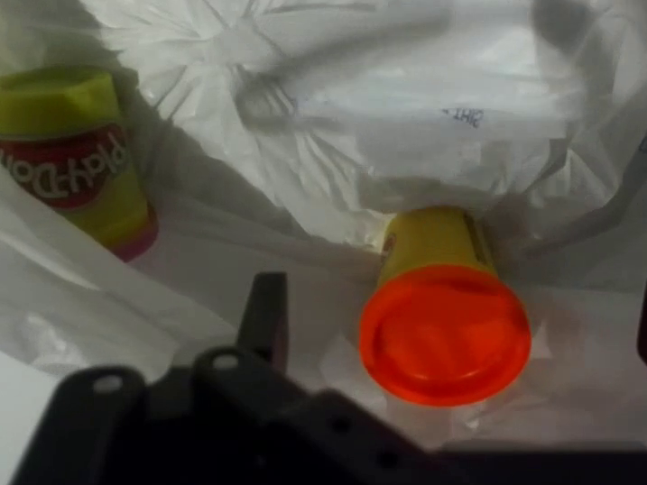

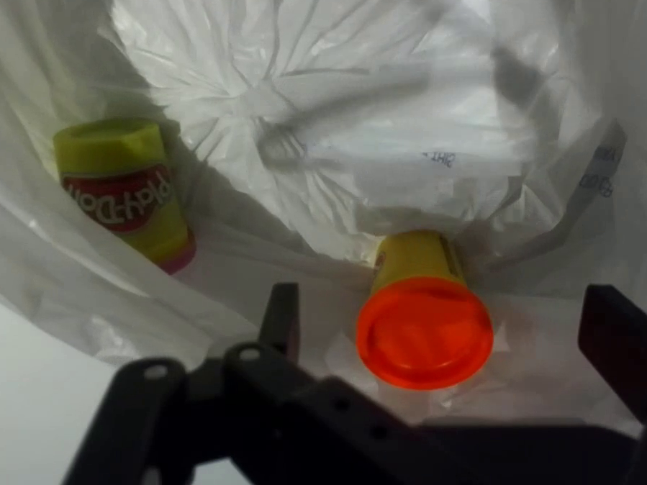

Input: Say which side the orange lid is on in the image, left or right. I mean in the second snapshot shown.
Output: Right
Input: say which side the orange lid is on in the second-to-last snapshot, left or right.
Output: Right
